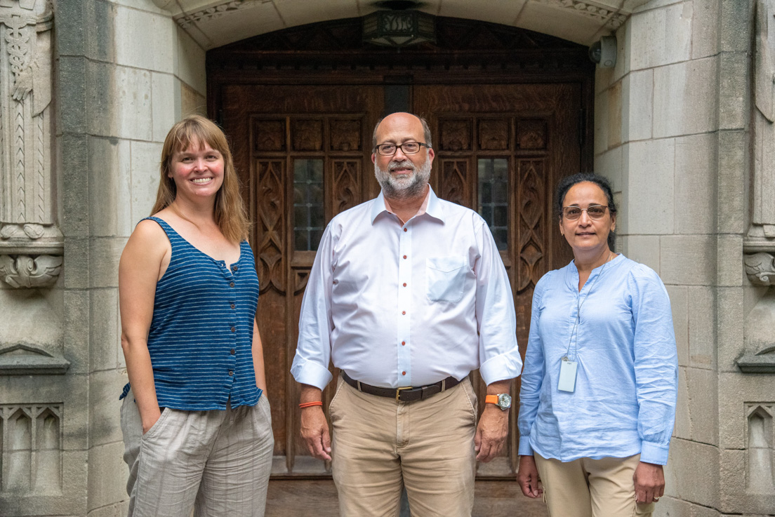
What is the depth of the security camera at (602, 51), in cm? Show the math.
Edge pixels: (603, 36), (603, 67)
Real size ≈ 16.7 cm
Apparent size = 67 − 36 = 31 px
Focal length ≈ 680 px
Depth = focal length × real size ÷ apparent size = 680 × 16.7 ÷ 31 = 366.3 cm
